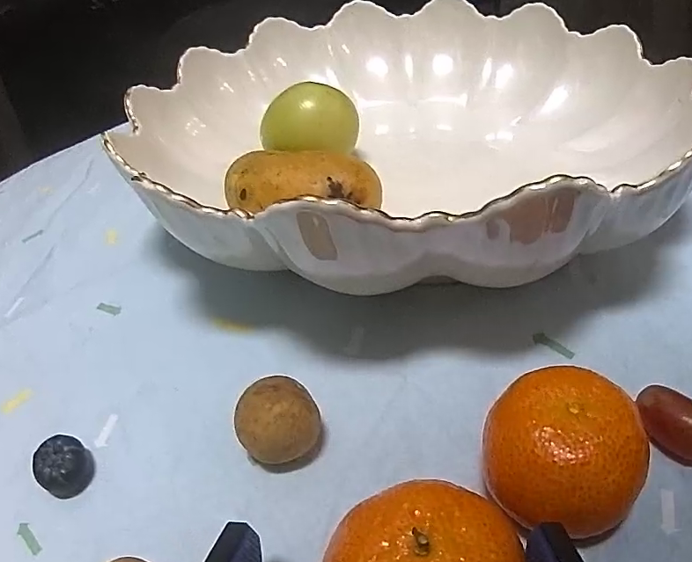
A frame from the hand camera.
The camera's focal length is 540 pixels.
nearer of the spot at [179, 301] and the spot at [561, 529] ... the spot at [561, 529]
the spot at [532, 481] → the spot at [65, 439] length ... 14.8 centimeters
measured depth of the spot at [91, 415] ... 18.1 centimeters
